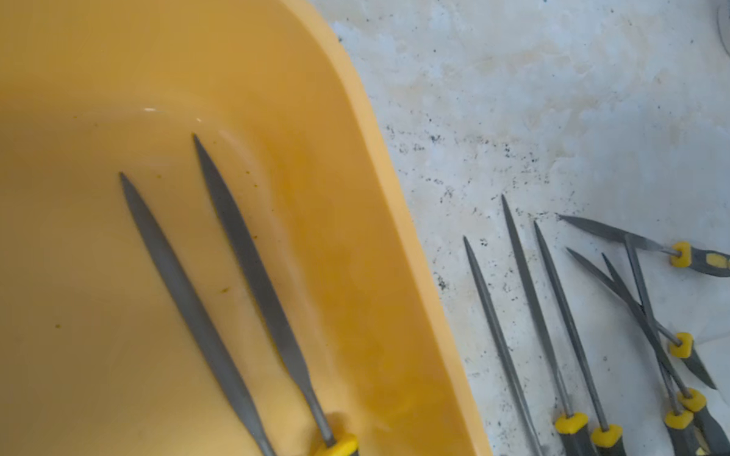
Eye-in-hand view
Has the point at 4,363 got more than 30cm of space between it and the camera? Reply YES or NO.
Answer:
NO
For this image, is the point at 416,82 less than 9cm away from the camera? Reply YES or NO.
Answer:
NO
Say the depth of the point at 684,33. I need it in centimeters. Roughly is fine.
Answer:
35
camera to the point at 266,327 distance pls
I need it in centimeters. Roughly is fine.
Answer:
15
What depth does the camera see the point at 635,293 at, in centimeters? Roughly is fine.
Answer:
27
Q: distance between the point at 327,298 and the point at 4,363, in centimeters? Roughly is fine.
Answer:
9
